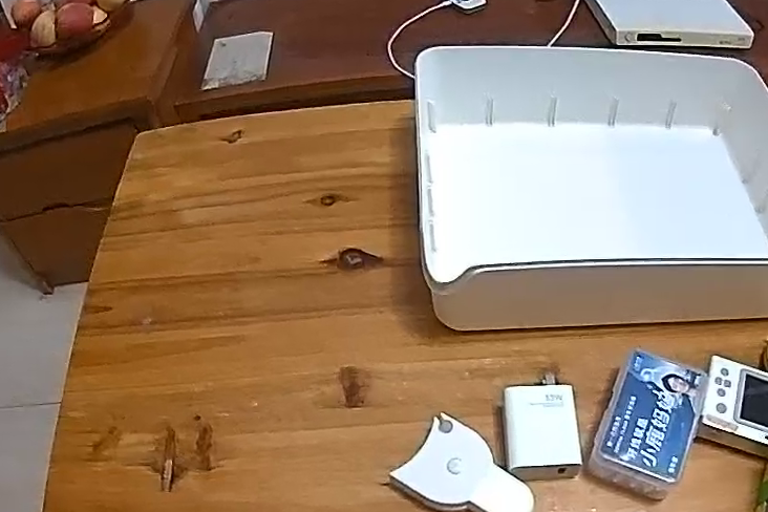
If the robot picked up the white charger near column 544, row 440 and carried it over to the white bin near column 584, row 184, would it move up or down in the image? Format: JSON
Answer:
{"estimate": "up"}
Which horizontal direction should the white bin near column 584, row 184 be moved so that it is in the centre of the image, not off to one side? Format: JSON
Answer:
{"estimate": "left"}
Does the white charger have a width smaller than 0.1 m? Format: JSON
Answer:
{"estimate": true}
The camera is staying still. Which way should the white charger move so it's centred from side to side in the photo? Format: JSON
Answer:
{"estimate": "left"}
